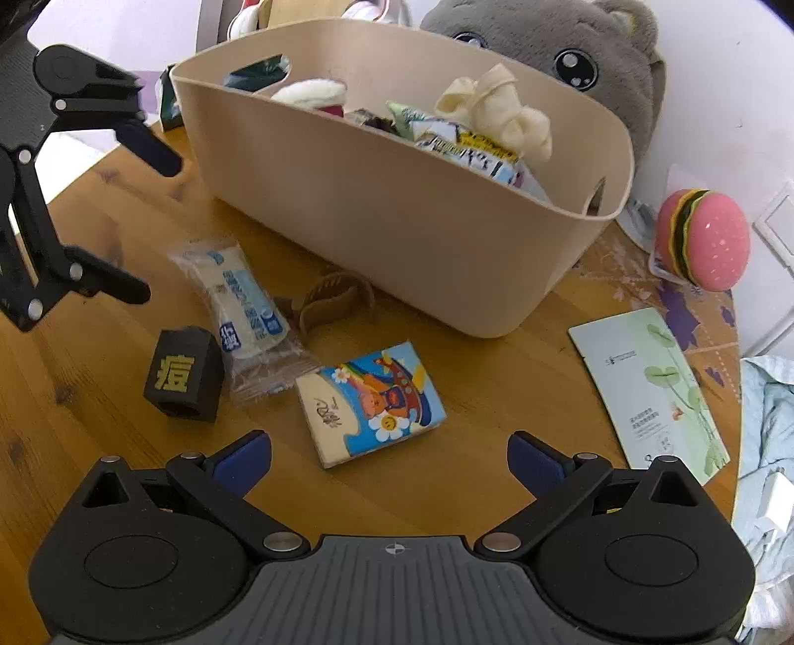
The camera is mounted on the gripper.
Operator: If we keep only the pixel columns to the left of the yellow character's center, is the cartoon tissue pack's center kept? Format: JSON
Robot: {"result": "no"}
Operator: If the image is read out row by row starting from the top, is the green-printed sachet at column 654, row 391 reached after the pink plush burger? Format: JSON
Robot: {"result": "yes"}
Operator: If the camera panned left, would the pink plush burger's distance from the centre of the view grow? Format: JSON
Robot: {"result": "yes"}
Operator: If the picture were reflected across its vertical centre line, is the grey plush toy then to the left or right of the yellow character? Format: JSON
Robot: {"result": "left"}
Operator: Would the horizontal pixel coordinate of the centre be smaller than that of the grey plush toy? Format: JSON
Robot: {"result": "yes"}
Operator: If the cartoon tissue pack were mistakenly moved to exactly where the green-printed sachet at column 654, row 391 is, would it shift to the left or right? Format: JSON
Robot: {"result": "right"}
